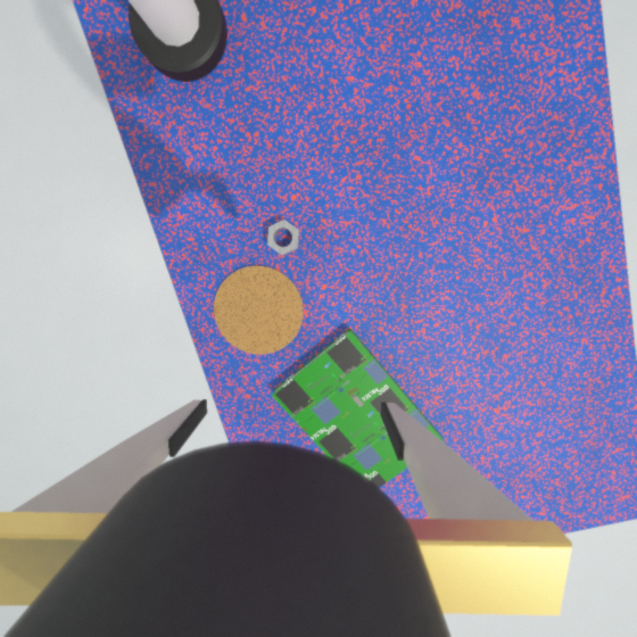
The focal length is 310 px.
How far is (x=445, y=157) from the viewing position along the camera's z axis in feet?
1.089

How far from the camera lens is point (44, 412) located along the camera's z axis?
142.9 centimetres

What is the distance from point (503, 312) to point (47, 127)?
1683mm

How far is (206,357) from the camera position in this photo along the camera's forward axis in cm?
37.8

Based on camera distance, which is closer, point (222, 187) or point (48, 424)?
point (222, 187)

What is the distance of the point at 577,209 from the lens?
13.32 inches

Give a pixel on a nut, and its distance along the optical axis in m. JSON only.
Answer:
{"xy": [274, 233], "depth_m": 0.336}

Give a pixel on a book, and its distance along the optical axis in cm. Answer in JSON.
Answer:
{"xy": [348, 406], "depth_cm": 36.7}

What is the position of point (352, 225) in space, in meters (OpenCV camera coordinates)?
(0.037, -0.102, 0.347)

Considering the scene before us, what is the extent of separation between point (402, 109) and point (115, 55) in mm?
299

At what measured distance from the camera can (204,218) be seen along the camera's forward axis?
13.74 inches

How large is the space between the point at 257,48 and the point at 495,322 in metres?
0.387

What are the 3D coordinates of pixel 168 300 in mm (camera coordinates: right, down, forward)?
(-630, -74, 1322)

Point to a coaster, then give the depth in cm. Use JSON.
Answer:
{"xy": [258, 309], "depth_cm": 36.2}

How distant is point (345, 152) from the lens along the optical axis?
0.333 metres

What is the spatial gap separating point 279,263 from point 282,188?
8.1 cm

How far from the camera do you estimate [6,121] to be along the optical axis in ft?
3.965

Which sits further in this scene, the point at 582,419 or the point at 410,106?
the point at 582,419

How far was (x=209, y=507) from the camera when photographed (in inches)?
1.44

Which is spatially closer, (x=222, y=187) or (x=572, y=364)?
(x=222, y=187)
